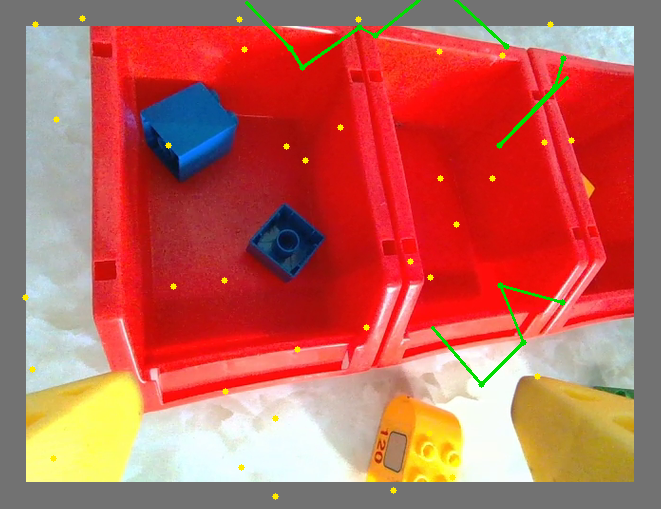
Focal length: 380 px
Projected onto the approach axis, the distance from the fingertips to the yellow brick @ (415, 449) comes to 2.3 in.
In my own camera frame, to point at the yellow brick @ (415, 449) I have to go down.
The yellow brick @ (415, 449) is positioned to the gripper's right.
